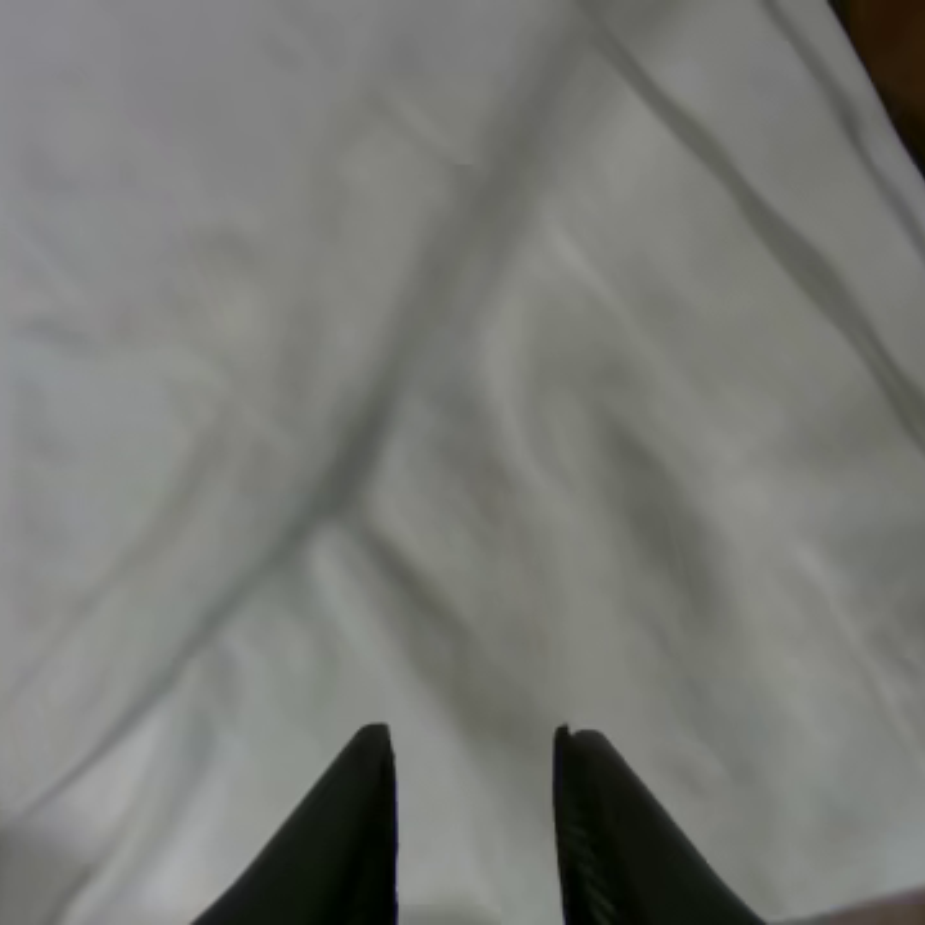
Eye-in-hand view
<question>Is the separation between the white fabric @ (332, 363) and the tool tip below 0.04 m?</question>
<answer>nope</answer>
